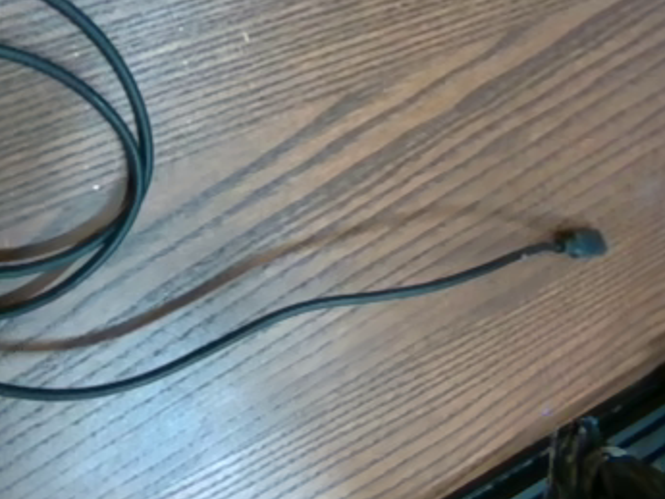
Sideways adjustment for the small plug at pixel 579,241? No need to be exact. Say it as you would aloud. Right: one hundred forty-one millimetres
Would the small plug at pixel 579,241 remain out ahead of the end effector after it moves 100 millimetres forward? Yes
